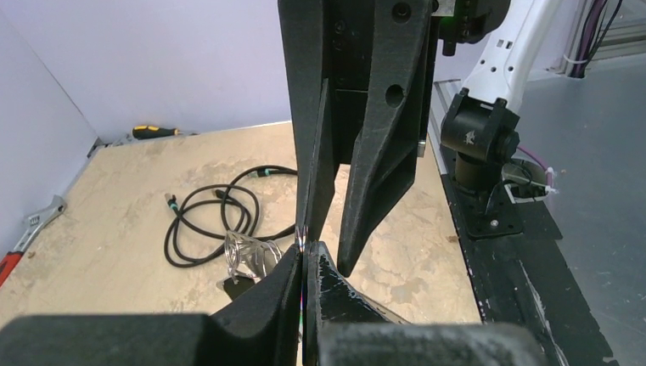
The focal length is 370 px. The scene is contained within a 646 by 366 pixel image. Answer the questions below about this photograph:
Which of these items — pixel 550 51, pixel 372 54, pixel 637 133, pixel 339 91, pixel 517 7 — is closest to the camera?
pixel 372 54

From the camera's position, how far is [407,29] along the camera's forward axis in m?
0.147

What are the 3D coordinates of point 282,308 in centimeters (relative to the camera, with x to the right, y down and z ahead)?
(-0.9, 2.9, 8.3)

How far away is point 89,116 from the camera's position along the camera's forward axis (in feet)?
2.757

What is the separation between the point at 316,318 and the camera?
0.078 metres

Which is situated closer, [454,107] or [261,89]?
[454,107]

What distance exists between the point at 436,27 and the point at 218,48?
2.068ft

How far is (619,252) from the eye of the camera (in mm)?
424

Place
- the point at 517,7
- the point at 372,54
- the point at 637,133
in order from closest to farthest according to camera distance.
the point at 372,54, the point at 517,7, the point at 637,133

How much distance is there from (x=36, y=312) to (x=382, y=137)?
0.613 metres

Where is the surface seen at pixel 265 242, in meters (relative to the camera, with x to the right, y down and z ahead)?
(-0.082, 0.085, 0.522)

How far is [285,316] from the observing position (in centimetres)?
8.0

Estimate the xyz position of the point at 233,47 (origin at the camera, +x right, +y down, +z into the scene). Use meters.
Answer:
(-0.175, -0.262, 0.712)

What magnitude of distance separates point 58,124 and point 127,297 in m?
0.471

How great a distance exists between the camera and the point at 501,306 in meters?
0.411

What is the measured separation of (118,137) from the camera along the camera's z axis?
2.891ft

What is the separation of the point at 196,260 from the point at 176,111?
0.419 meters

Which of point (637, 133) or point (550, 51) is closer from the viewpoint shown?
point (637, 133)

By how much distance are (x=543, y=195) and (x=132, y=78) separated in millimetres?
791

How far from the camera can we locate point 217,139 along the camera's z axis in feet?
2.496

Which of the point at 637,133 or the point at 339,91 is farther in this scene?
the point at 637,133

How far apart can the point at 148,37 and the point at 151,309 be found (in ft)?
1.664

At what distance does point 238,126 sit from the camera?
845 millimetres
